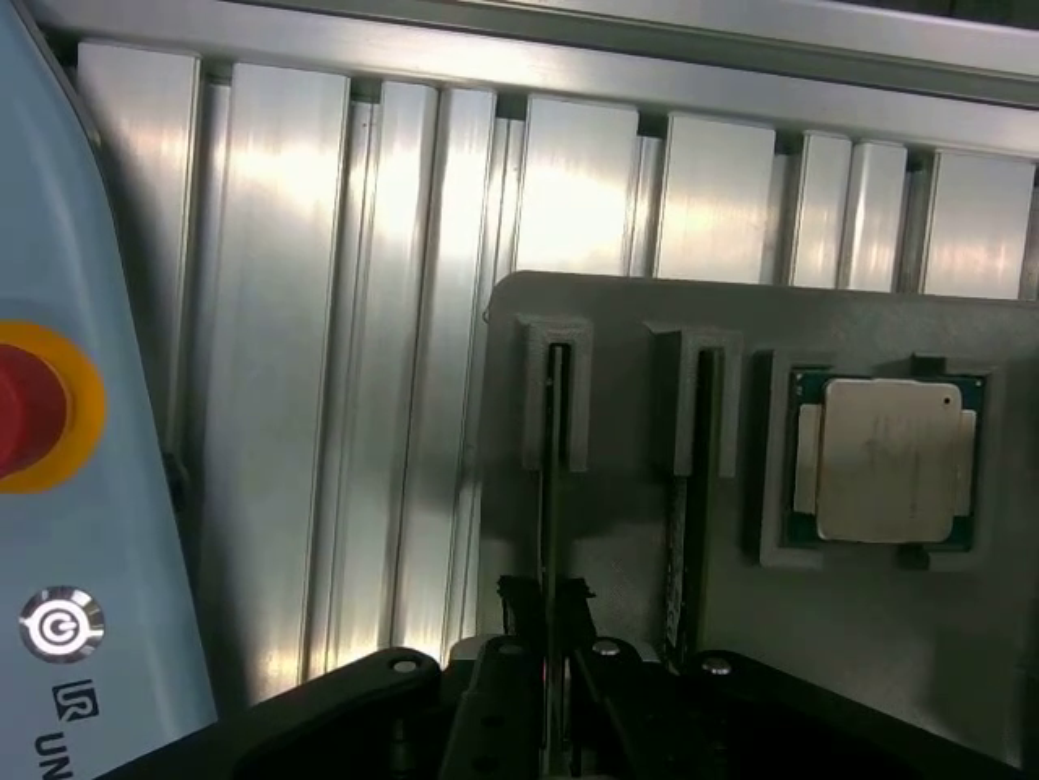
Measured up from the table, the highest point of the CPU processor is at 2.3 cm.
